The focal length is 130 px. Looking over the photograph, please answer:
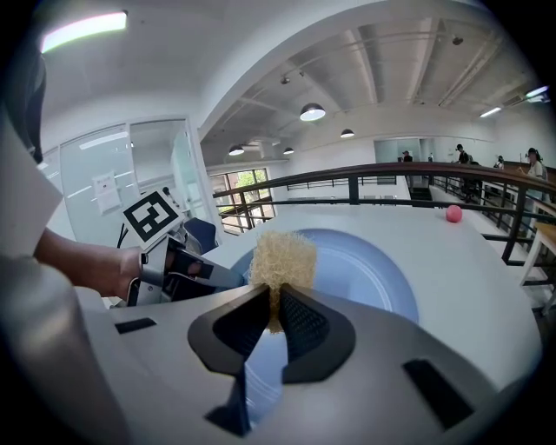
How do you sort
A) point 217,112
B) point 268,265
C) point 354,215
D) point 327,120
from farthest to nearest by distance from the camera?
point 327,120 → point 217,112 → point 354,215 → point 268,265

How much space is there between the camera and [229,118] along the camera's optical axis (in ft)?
11.720

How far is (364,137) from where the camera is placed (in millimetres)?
4547

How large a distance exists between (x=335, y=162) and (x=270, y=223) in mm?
6448

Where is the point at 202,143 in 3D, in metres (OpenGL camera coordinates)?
(-2.862, 2.873, -4.145)

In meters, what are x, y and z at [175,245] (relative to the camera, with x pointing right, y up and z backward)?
(-0.147, -0.037, -0.158)

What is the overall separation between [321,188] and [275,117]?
3.856 meters

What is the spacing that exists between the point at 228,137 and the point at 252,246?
5839 mm

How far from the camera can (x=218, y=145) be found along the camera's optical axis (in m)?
4.583

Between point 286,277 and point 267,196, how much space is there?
22.402 feet

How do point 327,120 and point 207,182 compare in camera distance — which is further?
point 327,120

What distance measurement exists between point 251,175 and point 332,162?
158.58 inches

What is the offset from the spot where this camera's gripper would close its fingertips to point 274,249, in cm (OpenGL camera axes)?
(0.3, 2.8, -0.6)

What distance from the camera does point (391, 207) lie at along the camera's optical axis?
0.590 m

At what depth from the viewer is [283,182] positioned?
3.858 feet

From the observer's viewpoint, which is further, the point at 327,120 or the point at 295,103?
the point at 327,120

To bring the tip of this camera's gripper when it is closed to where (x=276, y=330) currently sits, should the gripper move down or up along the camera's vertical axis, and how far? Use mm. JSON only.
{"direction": "down", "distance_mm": 55}

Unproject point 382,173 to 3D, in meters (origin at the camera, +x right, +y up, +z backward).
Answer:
(0.631, 0.282, -0.649)

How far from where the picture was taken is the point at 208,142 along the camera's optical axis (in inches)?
168.29

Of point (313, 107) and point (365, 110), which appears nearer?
point (313, 107)

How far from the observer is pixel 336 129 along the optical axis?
498.3 centimetres

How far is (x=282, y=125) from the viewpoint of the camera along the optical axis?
5.075 metres

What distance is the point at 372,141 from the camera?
14.484 feet

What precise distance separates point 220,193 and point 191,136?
3.521 ft

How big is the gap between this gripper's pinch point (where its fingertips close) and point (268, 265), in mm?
14

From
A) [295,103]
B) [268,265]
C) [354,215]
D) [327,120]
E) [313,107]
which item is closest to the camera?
[268,265]

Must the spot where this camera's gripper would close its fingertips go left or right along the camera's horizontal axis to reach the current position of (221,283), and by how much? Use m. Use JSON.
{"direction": "left", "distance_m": 0.077}
